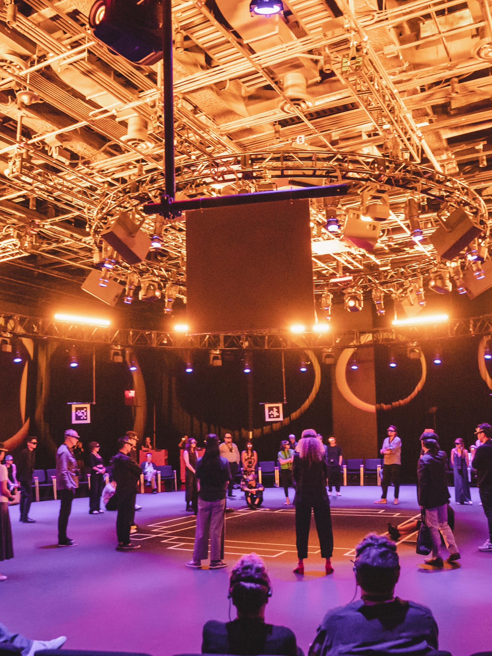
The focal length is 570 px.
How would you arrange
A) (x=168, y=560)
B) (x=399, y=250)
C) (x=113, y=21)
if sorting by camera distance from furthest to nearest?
(x=399, y=250) → (x=168, y=560) → (x=113, y=21)

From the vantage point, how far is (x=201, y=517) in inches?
283

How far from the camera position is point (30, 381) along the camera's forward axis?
50.9ft

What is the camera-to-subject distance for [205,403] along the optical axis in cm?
1937

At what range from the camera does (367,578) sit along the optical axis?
247 cm

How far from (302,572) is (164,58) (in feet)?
18.5

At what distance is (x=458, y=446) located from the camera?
511 inches

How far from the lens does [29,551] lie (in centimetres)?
844

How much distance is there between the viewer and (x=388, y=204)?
8727 mm

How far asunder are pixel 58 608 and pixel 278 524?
5.54 meters

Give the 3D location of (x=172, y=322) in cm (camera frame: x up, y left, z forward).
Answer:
(18, 241, 1879)

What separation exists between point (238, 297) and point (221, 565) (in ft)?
14.9

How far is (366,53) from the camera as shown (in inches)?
242

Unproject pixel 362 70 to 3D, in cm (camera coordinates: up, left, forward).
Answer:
(284, -129, 621)

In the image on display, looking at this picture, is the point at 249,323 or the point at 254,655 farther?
the point at 249,323

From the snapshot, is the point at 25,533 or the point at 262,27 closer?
the point at 262,27

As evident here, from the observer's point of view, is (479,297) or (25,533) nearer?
(25,533)

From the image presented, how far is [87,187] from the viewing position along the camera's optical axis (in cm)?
992

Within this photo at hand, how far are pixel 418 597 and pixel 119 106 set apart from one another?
21.5ft

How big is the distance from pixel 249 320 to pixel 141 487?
1493 centimetres

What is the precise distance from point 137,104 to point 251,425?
13573 millimetres

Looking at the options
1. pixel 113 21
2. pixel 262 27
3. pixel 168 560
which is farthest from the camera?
pixel 168 560

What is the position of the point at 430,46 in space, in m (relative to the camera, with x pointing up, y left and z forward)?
(3.26, -2.13, 6.49)
